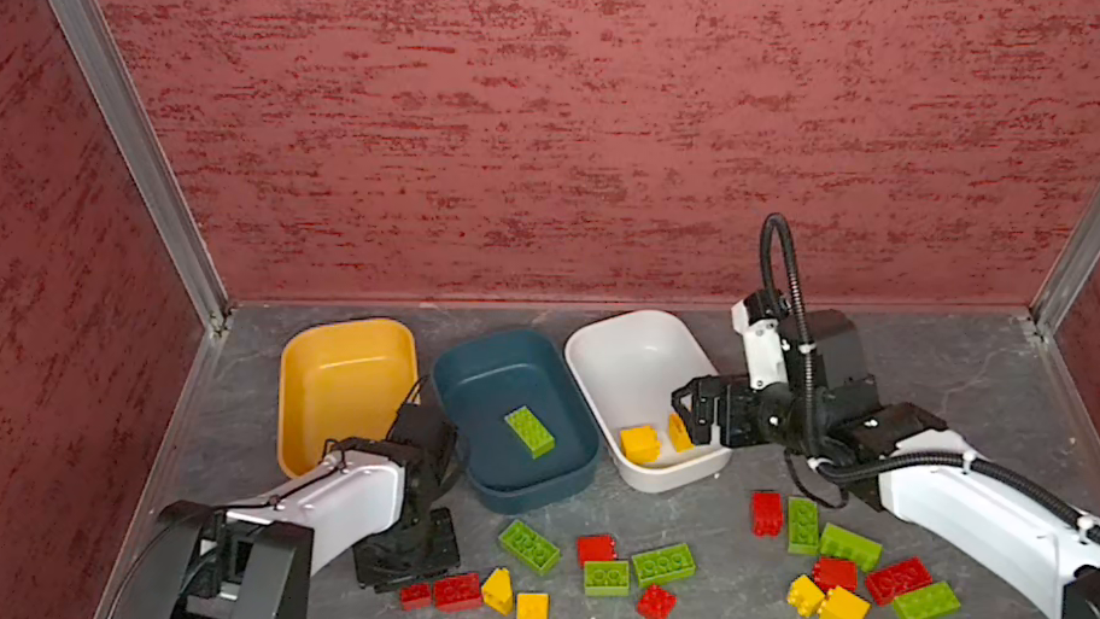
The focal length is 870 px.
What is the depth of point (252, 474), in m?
1.062
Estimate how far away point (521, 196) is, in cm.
112.2
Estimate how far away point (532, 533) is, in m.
0.988
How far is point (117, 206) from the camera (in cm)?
104.1
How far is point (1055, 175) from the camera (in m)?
1.109
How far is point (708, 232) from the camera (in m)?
1.161
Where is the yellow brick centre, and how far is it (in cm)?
(639, 444), 105.3 cm
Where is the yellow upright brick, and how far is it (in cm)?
(532, 611), 93.9 cm
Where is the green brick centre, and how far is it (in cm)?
(674, 562), 96.5 cm
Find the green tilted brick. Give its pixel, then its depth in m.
(519, 537), 0.988 m
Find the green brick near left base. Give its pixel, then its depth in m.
(538, 442), 1.074 m
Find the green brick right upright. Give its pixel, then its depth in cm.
(803, 514), 101.2 cm
